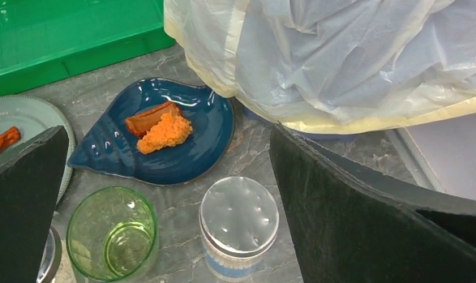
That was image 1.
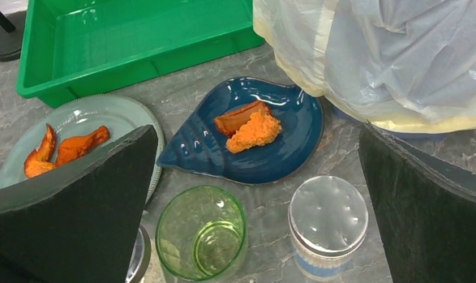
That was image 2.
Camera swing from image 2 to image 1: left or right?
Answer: right
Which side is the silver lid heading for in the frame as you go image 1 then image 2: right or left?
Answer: right
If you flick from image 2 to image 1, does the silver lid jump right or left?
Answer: left
